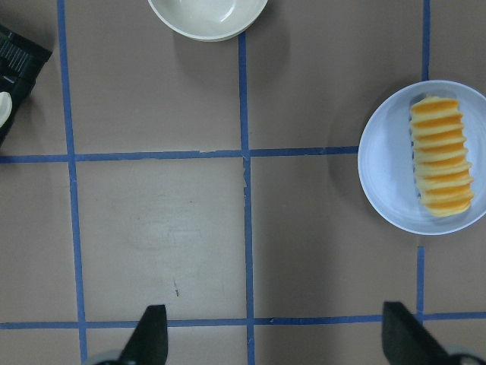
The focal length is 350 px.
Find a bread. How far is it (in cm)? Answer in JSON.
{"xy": [441, 165], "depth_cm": 43.8}
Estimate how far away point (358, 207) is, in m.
0.49
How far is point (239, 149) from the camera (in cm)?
48.1
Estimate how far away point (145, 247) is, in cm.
49.5
